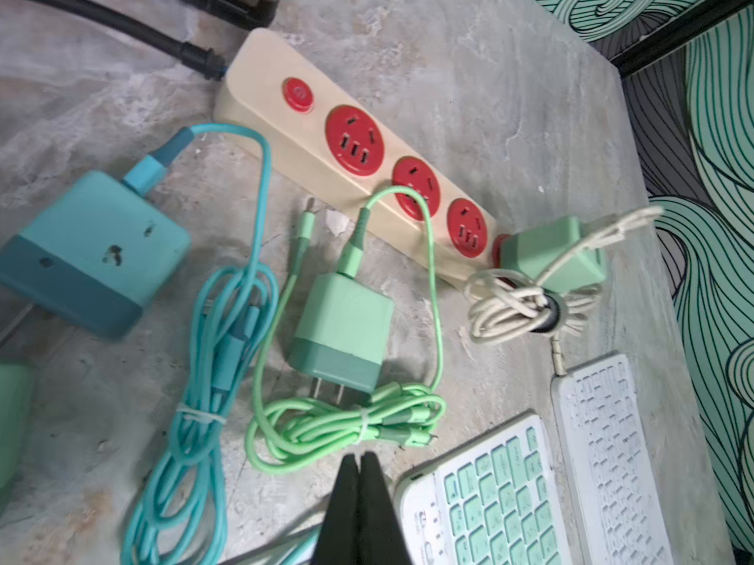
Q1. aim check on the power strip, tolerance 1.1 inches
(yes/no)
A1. No.

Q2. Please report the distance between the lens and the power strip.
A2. 6.7 inches.

